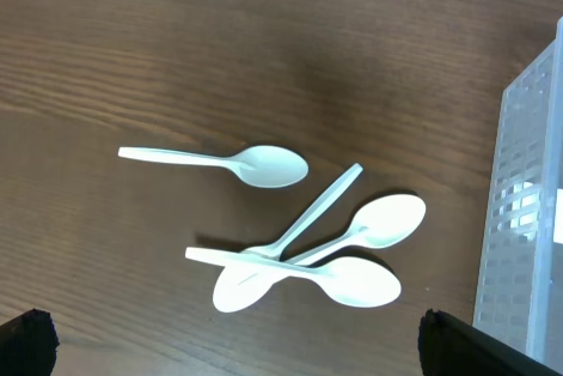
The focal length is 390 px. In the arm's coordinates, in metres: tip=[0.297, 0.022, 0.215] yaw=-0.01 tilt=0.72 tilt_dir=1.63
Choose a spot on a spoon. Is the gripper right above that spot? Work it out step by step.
Spoon: pixel (355, 282)
Where the gripper would land: (244, 308)
Offset right in the picture ≈ 0.088 m
Offset up in the picture ≈ 0.022 m
Picture right, in the arm's axes = (cos(yaw), sin(yaw)) = (cos(-0.01), sin(-0.01)) = (1.000, -0.010)
Picture up, in the arm's axes = (-sin(yaw), cos(yaw)) = (0.010, 1.000)
Move = offset right * picture right + offset up * picture up = 0.088 * (1.000, -0.010) + 0.022 * (0.010, 1.000) = (0.088, 0.021) m
Goal = tip + move = (0.297, 0.022) + (0.088, 0.021) = (0.385, 0.043) m
Distance to move = sqrt(0.088^2 + 0.021^2) = 0.090 m
Lined up (within 0.02 m)? 0.090 >= 0.02, so no
